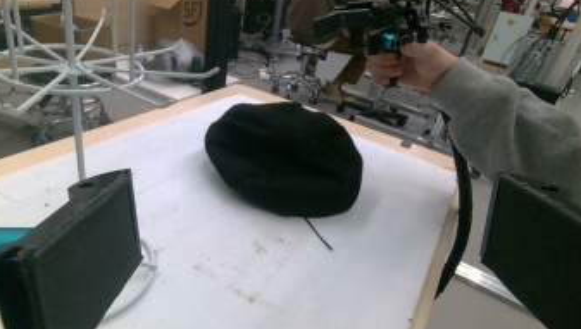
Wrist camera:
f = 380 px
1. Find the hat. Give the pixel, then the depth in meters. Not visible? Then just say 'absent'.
(283, 159), 0.518 m
